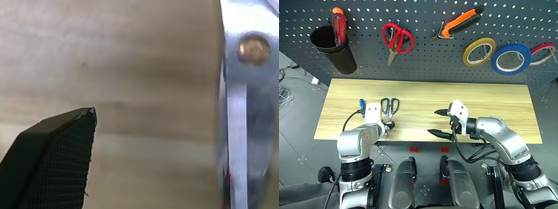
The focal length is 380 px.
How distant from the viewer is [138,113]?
131 mm

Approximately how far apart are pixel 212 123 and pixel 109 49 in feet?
0.138

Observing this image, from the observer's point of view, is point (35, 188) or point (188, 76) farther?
point (188, 76)

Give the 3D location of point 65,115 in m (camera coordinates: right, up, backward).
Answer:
(-0.018, -0.003, -0.097)

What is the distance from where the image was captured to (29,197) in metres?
0.068

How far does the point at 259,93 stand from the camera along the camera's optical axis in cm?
11.8

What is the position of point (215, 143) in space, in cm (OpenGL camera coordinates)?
(2.6, -1.3, -13.1)

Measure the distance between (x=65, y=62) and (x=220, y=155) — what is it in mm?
61

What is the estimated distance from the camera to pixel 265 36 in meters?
0.113

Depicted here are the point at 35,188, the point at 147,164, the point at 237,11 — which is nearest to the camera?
the point at 35,188

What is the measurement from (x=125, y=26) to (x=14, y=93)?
4.4cm

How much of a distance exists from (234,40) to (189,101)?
1.02 inches

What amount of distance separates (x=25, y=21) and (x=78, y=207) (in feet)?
0.219

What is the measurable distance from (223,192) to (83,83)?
0.062 meters

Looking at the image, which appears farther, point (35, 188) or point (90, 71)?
point (90, 71)

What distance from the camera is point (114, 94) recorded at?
13.1 centimetres

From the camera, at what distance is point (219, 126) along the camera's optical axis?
0.416 ft

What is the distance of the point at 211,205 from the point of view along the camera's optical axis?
137 mm

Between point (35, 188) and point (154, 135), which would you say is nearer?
point (35, 188)

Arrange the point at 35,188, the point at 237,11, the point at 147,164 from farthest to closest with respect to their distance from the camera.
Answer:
the point at 147,164, the point at 237,11, the point at 35,188

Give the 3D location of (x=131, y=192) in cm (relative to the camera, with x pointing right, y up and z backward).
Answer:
(-0.3, -3.1, -14.1)

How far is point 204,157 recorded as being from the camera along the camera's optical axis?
0.132m

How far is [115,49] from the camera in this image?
0.126m
